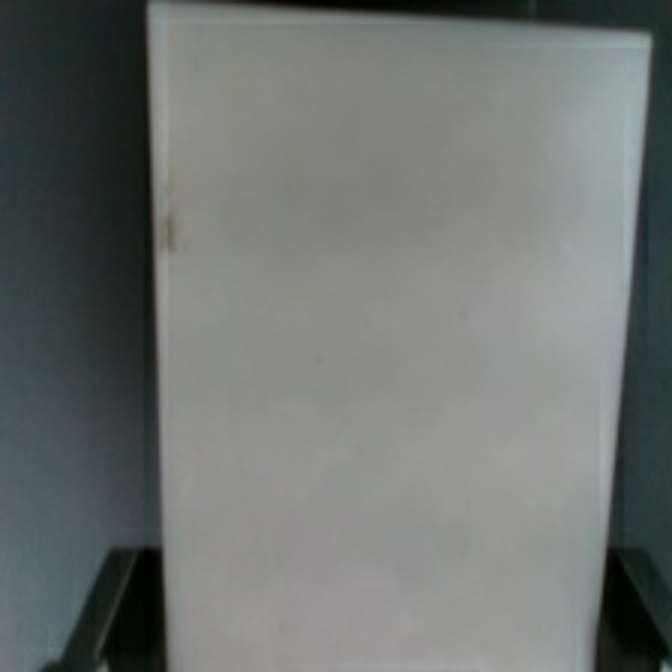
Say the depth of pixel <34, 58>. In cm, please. 8.5 centimeters
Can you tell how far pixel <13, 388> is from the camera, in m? 0.091 meters
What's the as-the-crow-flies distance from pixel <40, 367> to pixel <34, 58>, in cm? 3.2 centimeters
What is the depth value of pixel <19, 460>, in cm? 9.3 centimeters
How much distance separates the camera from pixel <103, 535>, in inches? 3.7 inches
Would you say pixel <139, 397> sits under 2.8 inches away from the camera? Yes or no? no
